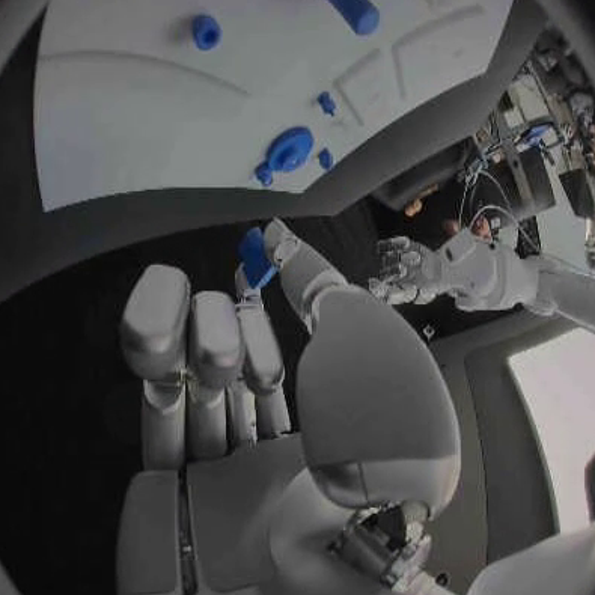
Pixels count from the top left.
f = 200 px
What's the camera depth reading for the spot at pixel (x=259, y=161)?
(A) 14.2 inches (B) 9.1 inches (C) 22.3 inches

B

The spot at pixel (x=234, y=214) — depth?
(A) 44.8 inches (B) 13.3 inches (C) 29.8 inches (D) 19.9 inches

B

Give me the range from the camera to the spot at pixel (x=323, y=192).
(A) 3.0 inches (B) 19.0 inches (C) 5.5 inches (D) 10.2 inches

B

